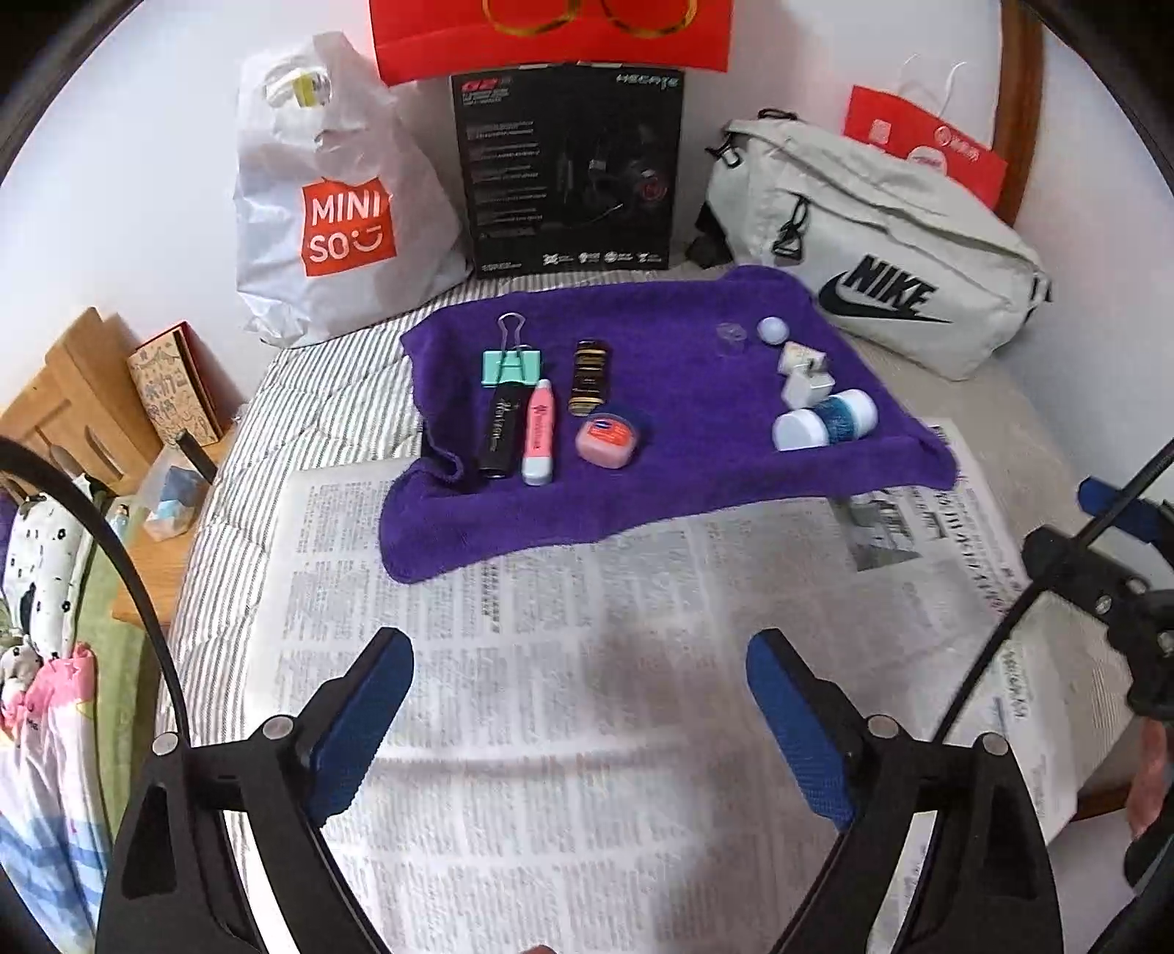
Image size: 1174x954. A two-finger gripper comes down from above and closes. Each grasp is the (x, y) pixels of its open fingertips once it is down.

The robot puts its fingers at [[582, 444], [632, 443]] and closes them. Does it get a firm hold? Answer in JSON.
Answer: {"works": false, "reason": "too_narrow"}

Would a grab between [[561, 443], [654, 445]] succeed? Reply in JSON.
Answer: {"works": true}

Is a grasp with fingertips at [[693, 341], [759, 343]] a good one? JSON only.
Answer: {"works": true}

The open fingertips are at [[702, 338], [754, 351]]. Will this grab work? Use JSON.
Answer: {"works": true}

